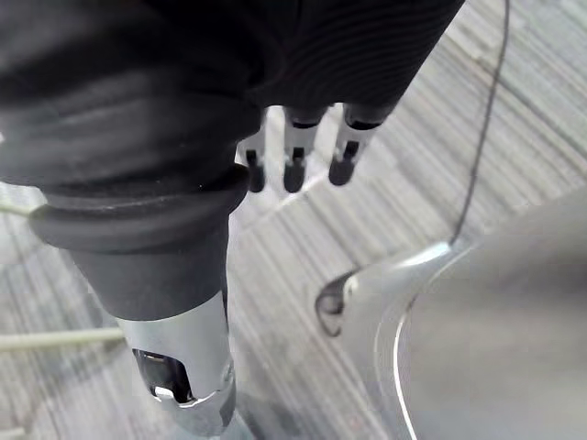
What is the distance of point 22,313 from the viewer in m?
0.741

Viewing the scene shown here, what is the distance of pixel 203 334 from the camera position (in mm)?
72

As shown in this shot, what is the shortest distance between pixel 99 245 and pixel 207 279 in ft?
0.075

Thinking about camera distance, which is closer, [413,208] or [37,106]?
[37,106]

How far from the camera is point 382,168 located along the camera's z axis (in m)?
0.609

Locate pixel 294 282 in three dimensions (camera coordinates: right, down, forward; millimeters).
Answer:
(20, 114, 594)

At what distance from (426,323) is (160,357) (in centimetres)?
17.8

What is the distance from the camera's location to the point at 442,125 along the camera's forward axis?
602 millimetres

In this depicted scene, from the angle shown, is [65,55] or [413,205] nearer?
[65,55]

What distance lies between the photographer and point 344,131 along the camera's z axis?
0.448ft

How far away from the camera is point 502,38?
1.989ft

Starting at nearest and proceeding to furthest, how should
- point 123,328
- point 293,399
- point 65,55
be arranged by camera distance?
point 65,55 < point 123,328 < point 293,399

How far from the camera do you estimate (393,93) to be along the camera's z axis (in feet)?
0.290

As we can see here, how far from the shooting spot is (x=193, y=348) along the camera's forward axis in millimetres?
71

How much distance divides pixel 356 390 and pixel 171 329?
556 mm

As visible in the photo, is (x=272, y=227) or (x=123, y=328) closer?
(x=123, y=328)

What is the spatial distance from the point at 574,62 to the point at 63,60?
887 mm

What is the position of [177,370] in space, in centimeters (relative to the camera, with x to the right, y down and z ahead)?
(-2.8, 3.6, 7.1)

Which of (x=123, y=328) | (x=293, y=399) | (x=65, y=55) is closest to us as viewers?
(x=65, y=55)

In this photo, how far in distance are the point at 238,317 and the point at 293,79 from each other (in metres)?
0.589

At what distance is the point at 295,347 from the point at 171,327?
1.790 feet

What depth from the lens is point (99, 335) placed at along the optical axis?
0.599m

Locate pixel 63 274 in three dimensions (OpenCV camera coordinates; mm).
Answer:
(-583, 119, 731)
